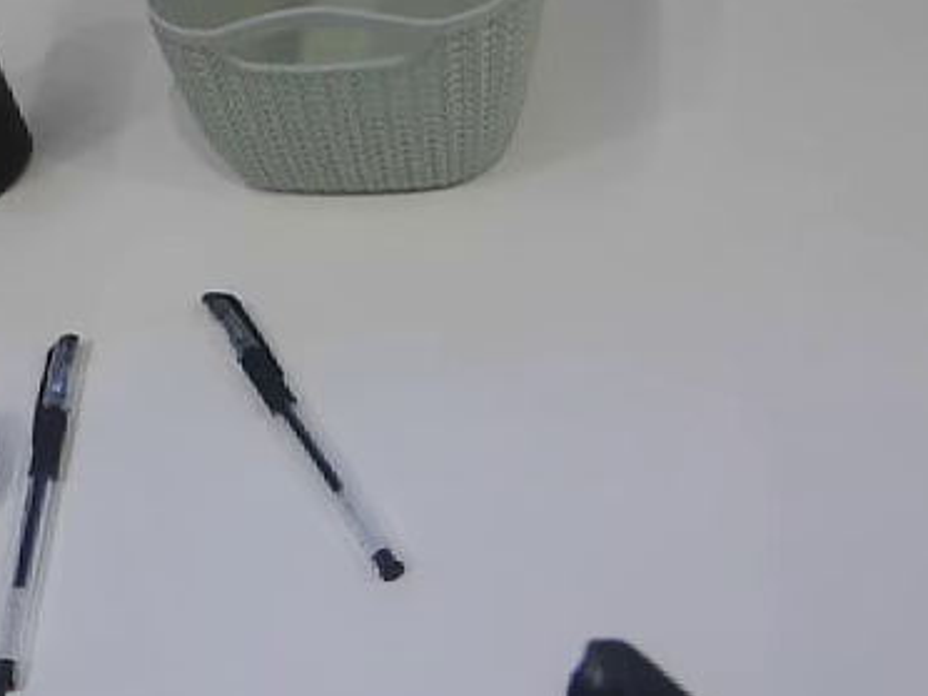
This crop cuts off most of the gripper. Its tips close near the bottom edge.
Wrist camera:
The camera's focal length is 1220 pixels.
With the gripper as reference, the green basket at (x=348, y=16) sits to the right.
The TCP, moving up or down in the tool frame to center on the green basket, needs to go 2.5 centimetres up.
